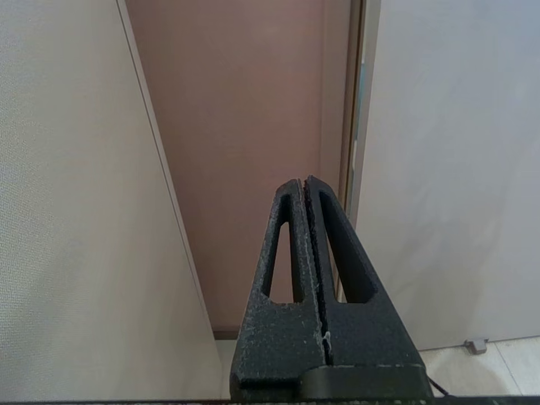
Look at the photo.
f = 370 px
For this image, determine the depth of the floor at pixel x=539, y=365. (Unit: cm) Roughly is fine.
89 cm

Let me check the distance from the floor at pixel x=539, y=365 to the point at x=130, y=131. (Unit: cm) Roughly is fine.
106 cm

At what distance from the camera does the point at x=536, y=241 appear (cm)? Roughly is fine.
78 cm

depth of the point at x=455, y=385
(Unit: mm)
873 mm

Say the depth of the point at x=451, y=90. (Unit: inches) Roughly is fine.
24 in

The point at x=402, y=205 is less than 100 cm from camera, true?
yes

